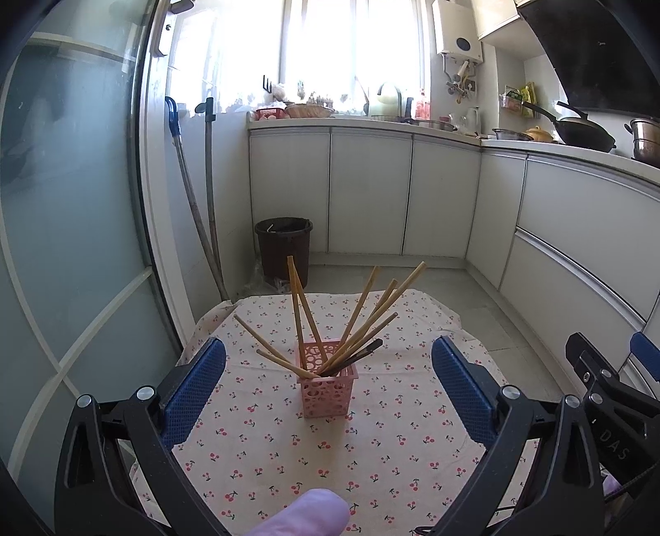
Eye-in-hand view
| distant one of point (385, 136), point (173, 81) | Point (385, 136). |
| point (224, 179) z distance from camera | 35.4 inches. |
| point (438, 94) observed depth | 54.6 inches. |
| shallower of point (489, 203) and point (236, 399) | Point (236, 399). |
| camera depth of point (282, 95) | 56.1 inches. |
| point-to-point distance point (173, 81)–point (385, 136) | 37.6 inches. |
